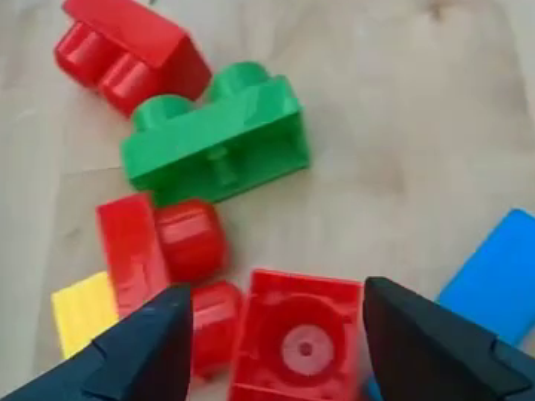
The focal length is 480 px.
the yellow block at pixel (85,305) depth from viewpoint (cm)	16.9
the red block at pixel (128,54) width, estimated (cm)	3.7
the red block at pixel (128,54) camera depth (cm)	18.8
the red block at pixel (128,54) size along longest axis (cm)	6.5
